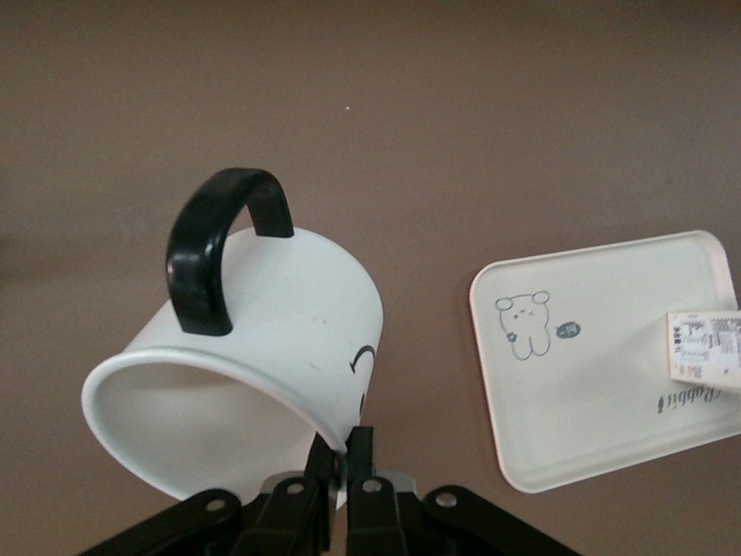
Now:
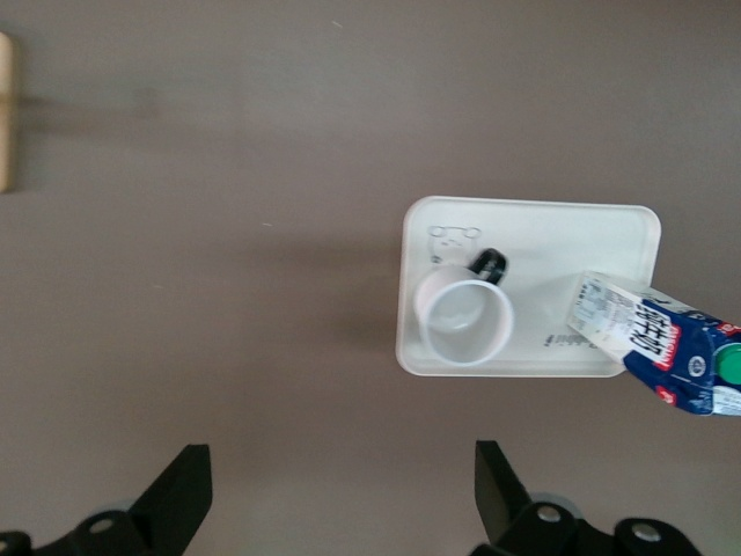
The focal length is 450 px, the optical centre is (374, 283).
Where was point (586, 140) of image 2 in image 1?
[619, 179]
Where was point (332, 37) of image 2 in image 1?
[346, 122]
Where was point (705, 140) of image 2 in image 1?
[722, 160]
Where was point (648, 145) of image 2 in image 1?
[675, 173]
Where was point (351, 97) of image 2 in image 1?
[377, 177]
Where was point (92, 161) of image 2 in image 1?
[70, 305]
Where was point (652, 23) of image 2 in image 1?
[635, 70]
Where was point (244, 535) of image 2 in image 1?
out of view
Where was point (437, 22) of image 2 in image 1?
[446, 94]
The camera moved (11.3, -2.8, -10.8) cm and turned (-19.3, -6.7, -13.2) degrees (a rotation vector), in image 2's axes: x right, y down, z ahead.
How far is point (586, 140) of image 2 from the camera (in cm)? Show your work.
In image 1: (619, 179)
Lens distortion: small
Corrected for the turn = (619, 179) rotated by (19.3, 6.7, 13.2) degrees = (773, 67)
Parallax in x = 773 - 586 = 187 px
Pixels from centre = 773 - 374 = 399 px
Depth = (focal length · move right - pixels from centre · move ahead) / parallax = (450 · 11.3 - 399 · (-10.8)) / 187 = (5085 - (-4309.2)) / 187 = 9394.2 / 187 = 50.2 cm
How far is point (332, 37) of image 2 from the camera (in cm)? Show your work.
In image 1: (346, 122)
Lens distortion: small
Corrected for the turn = (346, 122) rotated by (19.3, 6.7, 13.2) degrees = (464, -77)
Parallax in x = 464 - 332 = 132 px
Pixels from centre = 464 - 374 = 90 px
Depth = (focal length · move right - pixels from centre · move ahead) / parallax = (450 · 11.3 - 90 · (-10.8)) / 132 = (5085 - (-972)) / 132 = 6057 / 132 = 45.9 cm
